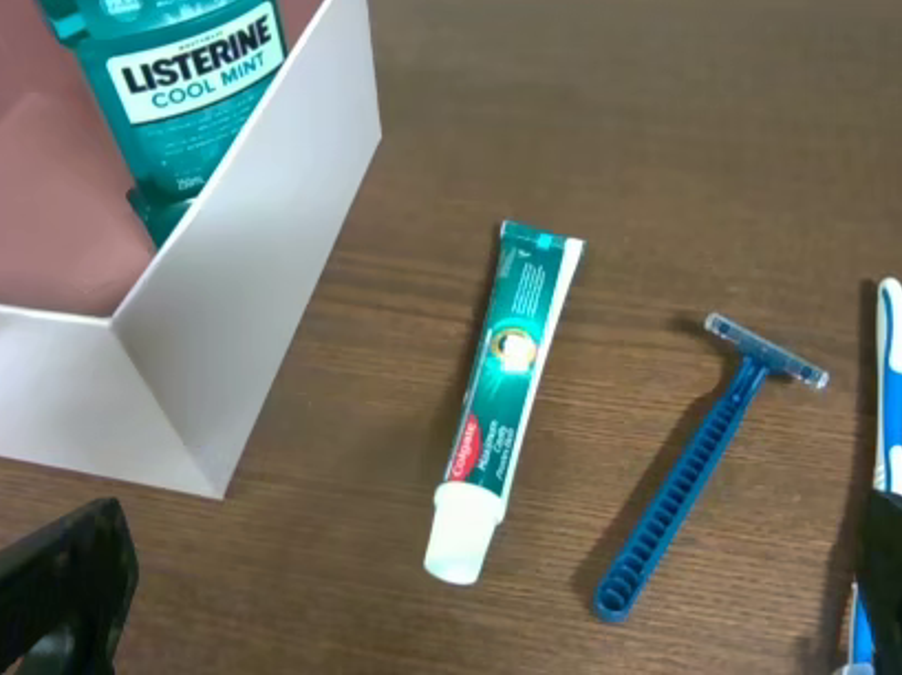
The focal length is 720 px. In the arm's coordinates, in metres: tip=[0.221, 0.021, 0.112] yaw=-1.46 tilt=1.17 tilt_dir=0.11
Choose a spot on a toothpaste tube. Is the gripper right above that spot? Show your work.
Toothpaste tube: at (539, 256)
Spot straight below the gripper: below the image
Offset right in the image ≈ 0.025 m
Offset up in the image ≈ 0.158 m
Image right, in the arm's axes = (cos(yaw), sin(yaw)) = (cos(-1.46), sin(-1.46)) = (0.111, -0.994)
Image up, in the arm's axes = (-sin(yaw), cos(yaw)) = (0.994, 0.111)
Move = offset right * image right + offset up * image up = 0.025 * (0.111, -0.994) + 0.158 * (0.994, 0.111) = (0.160, -0.007) m
Target = tip + move = (0.221, 0.021) + (0.160, -0.007) = (0.381, 0.014) m
Distance to move = sqrt(0.160^2 + (-0.007)^2) = 0.160 m
Lined up (within 0.02 m)? 0.160 >= 0.02, so no
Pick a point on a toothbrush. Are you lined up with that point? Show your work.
Toothbrush: at (892, 309)
Spot straight below the gripper: below the image
Offset right in the image ≈ 0.157 m
Offset up in the image ≈ 0.134 m
Image right, in the arm's axes = (cos(yaw), sin(yaw)) = (cos(-1.46), sin(-1.46)) = (0.111, -0.994)
Image up, in the arm's axes = (-sin(yaw), cos(yaw)) = (0.994, 0.111)
Move = offset right * image right + offset up * image up = 0.157 * (0.111, -0.994) + 0.134 * (0.994, 0.111) = (0.151, -0.141) m
Target = tip + move = (0.221, 0.021) + (0.151, -0.141) = (0.372, -0.120) m
Distance to move = sqrt(0.151^2 + (-0.141)^2) = 0.207 m
Lined up (within 0.02 m)? 0.207 >= 0.02, so no
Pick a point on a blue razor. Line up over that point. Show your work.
Blue razor: at (770, 358)
Spot straight below the gripper: below the image
Offset right in the image ≈ 0.105 m
Offset up in the image ≈ 0.111 m
Image right, in the arm's axes = (cos(yaw), sin(yaw)) = (cos(-1.46), sin(-1.46)) = (0.111, -0.994)
Image up, in the arm's axes = (-sin(yaw), cos(yaw)) = (0.994, 0.111)
Move = offset right * image right + offset up * image up = 0.105 * (0.111, -0.994) + 0.111 * (0.994, 0.111) = (0.122, -0.092) m
Target = tip + move = (0.221, 0.021) + (0.122, -0.092) = (0.343, -0.071) m
Distance to move = sqrt(0.122^2 + (-0.092)^2) = 0.153 m
Lined up before moving (within 0.02 m)? 0.153 >= 0.02, so no
